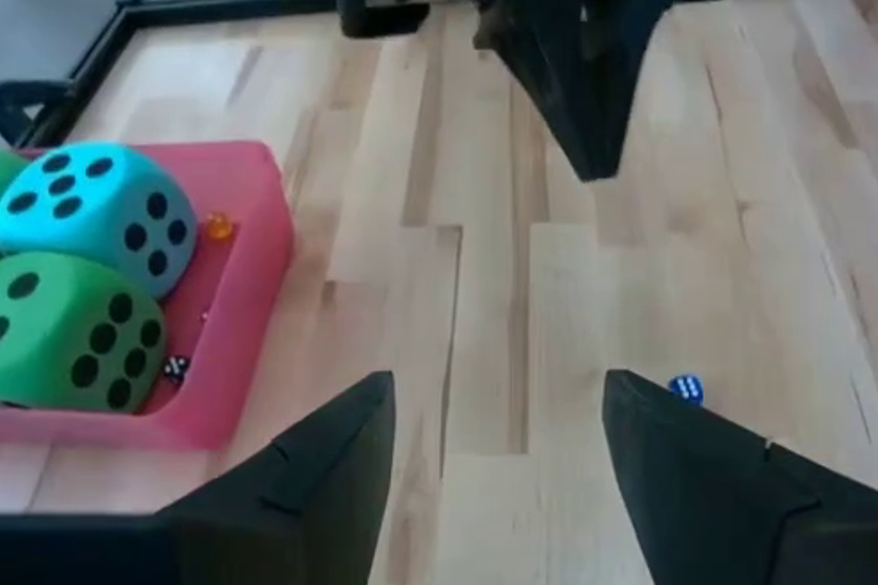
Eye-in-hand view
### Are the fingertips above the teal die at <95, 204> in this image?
no

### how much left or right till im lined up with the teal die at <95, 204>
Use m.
left by 0.212

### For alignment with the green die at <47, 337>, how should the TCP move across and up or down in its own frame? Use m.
left by 0.205, then down by 0.060

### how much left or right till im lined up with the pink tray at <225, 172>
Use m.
left by 0.159

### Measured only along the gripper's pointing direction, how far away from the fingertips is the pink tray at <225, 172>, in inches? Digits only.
11.2

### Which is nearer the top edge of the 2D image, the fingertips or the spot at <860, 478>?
the fingertips

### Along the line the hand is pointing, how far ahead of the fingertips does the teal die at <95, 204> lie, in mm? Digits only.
224

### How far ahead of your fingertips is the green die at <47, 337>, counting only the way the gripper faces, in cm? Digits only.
15.4

